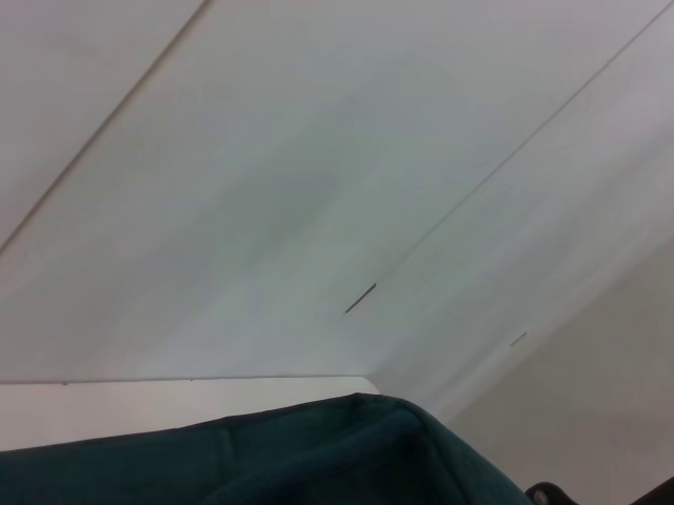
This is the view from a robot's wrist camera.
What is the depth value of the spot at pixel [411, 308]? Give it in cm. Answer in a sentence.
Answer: Seen from the camera, the spot at pixel [411, 308] lies at a depth of 75.4 cm.
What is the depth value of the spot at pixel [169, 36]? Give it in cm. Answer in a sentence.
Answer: Seen from the camera, the spot at pixel [169, 36] lies at a depth of 27.0 cm.
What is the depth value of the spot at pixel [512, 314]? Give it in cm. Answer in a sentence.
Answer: Seen from the camera, the spot at pixel [512, 314] lies at a depth of 109.7 cm.
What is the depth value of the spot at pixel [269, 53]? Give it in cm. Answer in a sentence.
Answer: Seen from the camera, the spot at pixel [269, 53] lies at a depth of 31.0 cm.
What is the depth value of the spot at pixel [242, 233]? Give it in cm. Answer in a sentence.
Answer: Seen from the camera, the spot at pixel [242, 233] lies at a depth of 41.9 cm.
